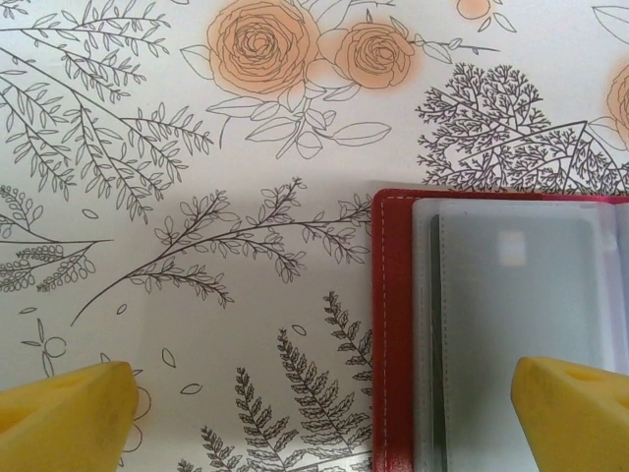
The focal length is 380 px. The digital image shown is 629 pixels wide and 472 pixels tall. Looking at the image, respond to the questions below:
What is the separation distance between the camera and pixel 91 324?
0.123 meters

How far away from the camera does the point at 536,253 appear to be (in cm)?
12.7

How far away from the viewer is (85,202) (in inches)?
5.06

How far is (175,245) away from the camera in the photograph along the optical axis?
12.7 cm

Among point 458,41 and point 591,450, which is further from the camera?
point 458,41

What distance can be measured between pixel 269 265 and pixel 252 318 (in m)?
0.018

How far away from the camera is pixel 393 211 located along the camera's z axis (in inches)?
5.07

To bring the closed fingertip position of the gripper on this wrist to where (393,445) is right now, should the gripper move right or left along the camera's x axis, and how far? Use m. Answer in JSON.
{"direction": "right", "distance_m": 0.022}

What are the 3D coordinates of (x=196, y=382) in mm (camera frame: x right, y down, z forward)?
(-39, 47, 122)

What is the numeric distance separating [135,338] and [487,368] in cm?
11.3

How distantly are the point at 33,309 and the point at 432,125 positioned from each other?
0.148 m

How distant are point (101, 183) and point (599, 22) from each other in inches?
7.49

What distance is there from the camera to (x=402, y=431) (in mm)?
120

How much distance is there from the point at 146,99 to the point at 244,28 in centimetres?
4.4

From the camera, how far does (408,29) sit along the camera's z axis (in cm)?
14.0

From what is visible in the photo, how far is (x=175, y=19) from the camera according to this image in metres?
0.138

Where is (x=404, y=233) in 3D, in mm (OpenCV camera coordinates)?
(29, -1, 128)

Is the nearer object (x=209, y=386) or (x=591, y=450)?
(x=591, y=450)

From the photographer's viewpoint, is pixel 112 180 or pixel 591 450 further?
pixel 112 180

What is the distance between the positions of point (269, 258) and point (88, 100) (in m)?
0.085

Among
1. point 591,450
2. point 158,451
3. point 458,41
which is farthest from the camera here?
point 458,41

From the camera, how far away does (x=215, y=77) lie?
135 millimetres

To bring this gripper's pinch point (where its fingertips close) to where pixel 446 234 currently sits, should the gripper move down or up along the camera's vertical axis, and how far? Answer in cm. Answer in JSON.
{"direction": "up", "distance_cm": 3.5}

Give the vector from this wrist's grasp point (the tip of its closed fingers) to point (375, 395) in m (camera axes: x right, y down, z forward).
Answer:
(0.017, 0.016, 0.028)

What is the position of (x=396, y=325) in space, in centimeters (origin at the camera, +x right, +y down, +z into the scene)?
(2.5, 2.9, 12.4)

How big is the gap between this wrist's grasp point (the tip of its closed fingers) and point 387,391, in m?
0.037

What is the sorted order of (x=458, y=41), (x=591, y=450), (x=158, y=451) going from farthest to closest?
1. (x=458, y=41)
2. (x=158, y=451)
3. (x=591, y=450)
